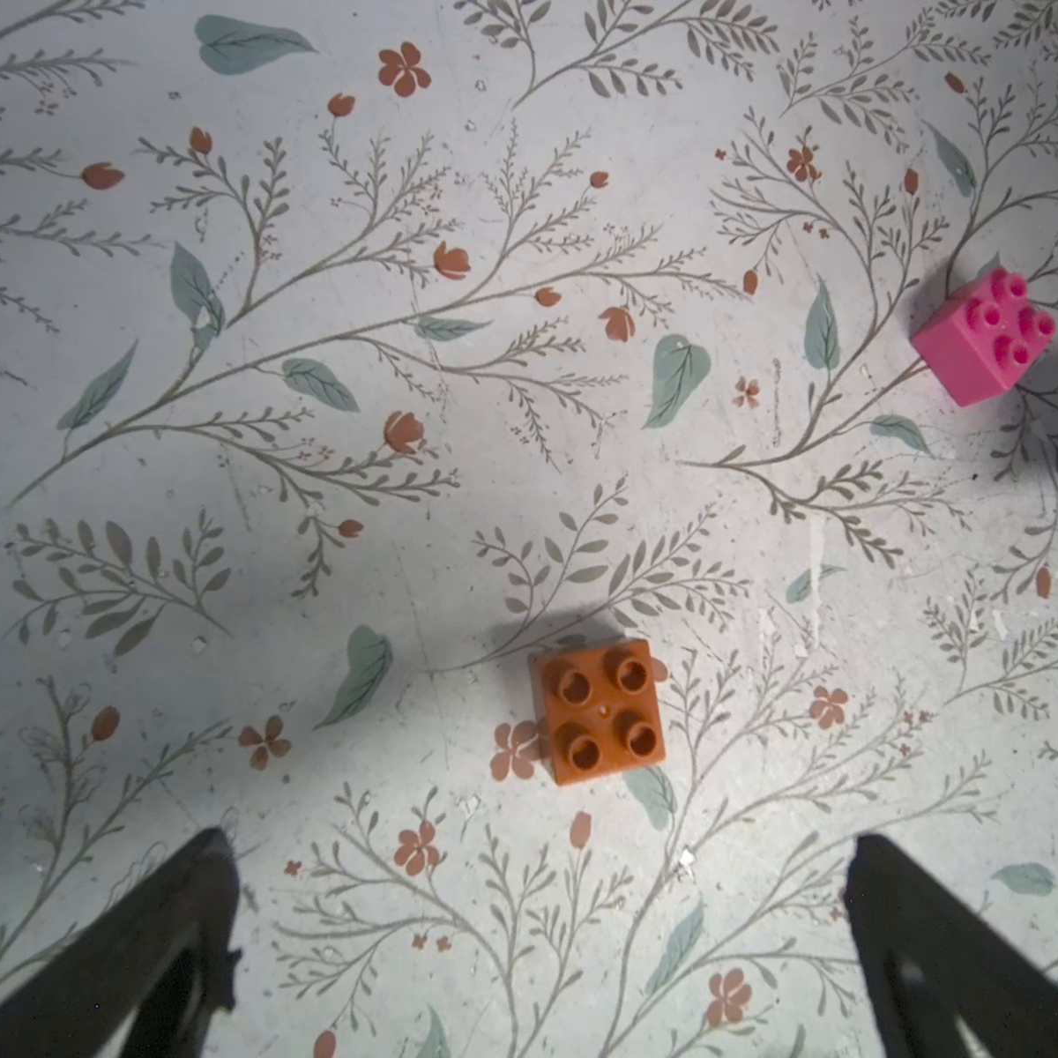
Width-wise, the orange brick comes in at 3.3 cm.
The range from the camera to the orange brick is 16.0 cm.
